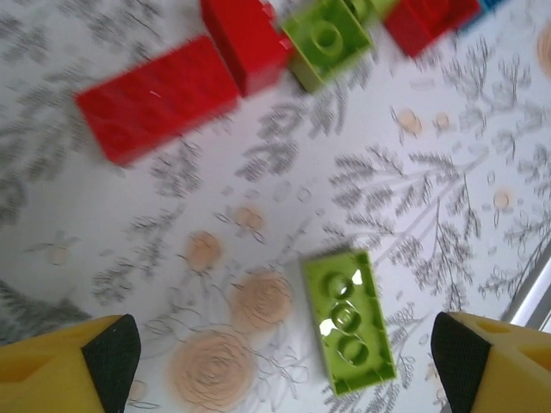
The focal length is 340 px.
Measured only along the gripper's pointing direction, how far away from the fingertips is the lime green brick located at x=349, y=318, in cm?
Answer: Around 5.1 centimetres forward.
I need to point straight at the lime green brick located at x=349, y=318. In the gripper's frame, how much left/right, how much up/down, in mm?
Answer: Move the gripper 32 millimetres right and 46 millimetres down.
